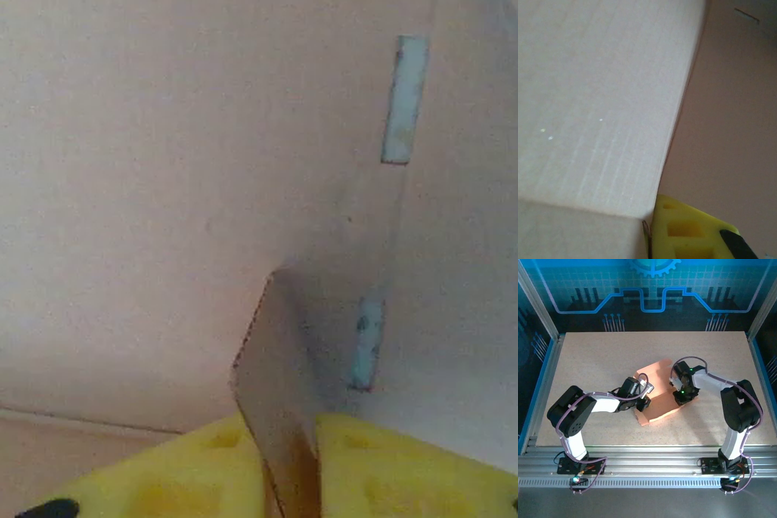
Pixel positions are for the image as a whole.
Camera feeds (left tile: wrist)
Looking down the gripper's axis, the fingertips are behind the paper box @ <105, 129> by 3 centimeters.
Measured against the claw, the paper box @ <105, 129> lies left.
